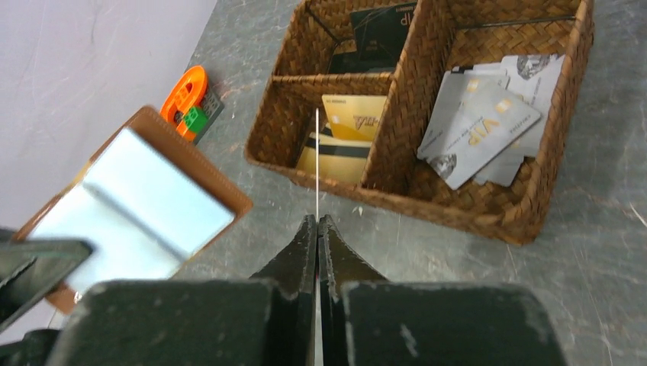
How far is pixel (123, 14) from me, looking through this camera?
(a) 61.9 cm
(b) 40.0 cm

(a)

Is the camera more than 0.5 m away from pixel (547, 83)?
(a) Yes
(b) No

(b)

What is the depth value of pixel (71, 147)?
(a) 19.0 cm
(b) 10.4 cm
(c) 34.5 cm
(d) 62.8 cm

(d)

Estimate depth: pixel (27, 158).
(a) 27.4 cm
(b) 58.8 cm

(b)

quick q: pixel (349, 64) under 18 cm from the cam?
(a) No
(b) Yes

(a)

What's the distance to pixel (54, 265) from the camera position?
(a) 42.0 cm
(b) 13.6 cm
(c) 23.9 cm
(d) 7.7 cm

(c)

